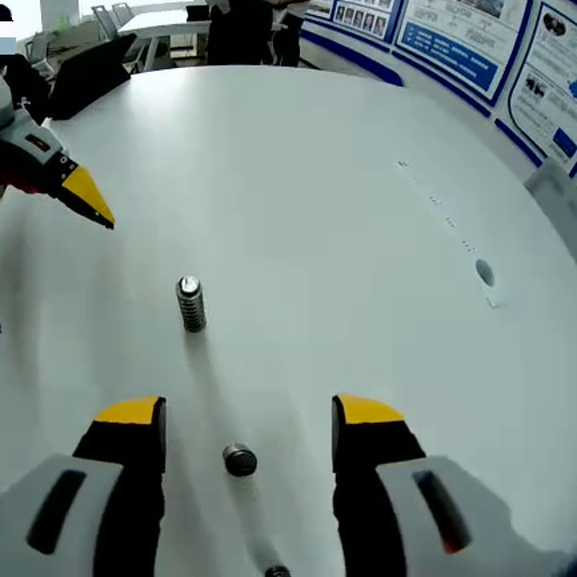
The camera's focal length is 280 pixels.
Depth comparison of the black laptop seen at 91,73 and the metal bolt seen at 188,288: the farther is the black laptop.
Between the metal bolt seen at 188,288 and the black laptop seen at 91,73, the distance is 21.3 inches.
